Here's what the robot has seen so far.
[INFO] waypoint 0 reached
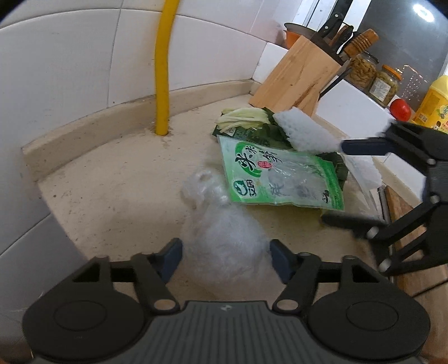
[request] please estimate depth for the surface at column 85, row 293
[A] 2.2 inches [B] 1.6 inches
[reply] A
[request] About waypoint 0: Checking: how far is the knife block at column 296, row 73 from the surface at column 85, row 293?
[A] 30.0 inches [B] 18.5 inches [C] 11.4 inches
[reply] B
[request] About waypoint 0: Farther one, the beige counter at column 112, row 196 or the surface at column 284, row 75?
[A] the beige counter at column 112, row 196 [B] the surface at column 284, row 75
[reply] B
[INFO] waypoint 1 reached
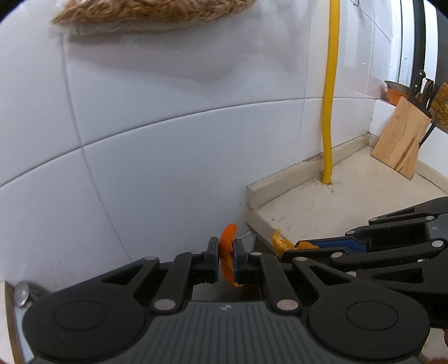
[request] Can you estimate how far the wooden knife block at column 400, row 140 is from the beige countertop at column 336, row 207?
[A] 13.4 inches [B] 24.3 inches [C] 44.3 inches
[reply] A
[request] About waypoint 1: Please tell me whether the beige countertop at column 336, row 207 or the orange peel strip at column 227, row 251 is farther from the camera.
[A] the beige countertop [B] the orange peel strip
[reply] A
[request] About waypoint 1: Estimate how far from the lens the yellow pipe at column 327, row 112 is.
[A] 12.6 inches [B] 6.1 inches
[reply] A
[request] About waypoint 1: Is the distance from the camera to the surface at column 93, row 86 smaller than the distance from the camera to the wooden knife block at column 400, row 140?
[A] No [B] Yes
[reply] B
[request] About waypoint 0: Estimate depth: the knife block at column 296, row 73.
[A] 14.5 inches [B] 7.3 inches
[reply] A
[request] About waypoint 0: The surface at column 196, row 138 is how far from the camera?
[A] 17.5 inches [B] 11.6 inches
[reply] B
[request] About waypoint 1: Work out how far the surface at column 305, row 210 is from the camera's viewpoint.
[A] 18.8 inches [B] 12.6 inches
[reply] B
